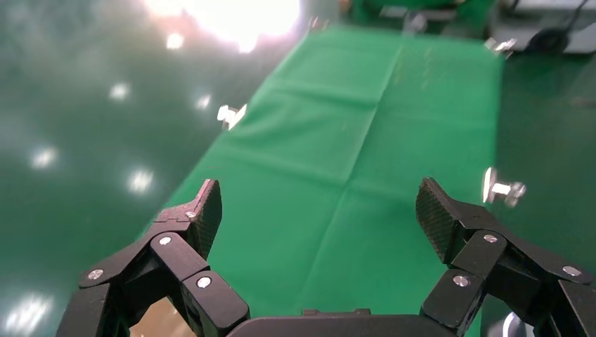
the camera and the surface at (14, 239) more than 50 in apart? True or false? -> false
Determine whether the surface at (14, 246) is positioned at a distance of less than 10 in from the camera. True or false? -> false
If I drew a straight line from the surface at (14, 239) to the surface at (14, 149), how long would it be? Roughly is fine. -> 9 in
